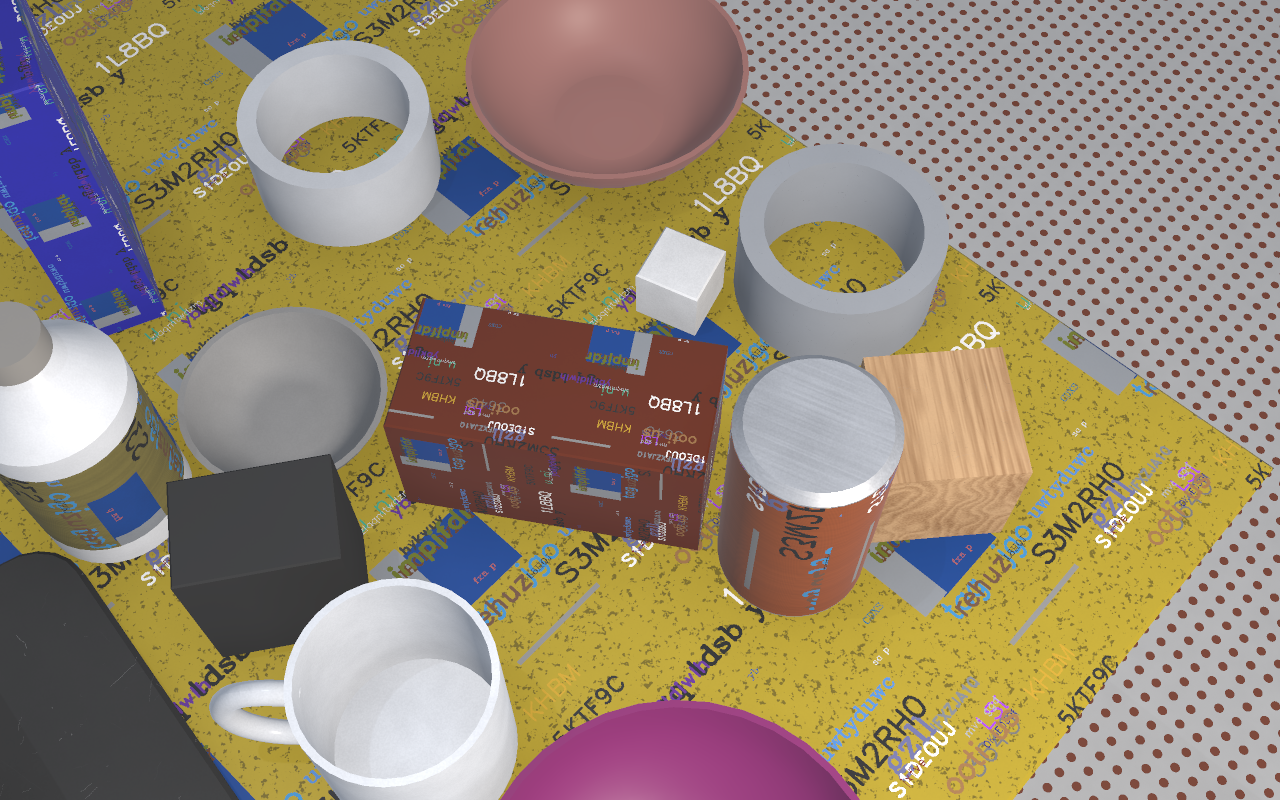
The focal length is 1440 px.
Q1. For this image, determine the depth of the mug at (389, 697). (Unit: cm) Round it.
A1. roughly 62 centimeters

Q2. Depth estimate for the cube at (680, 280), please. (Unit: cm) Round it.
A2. roughly 69 centimeters

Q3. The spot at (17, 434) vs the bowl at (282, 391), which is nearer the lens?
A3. the spot at (17, 434)

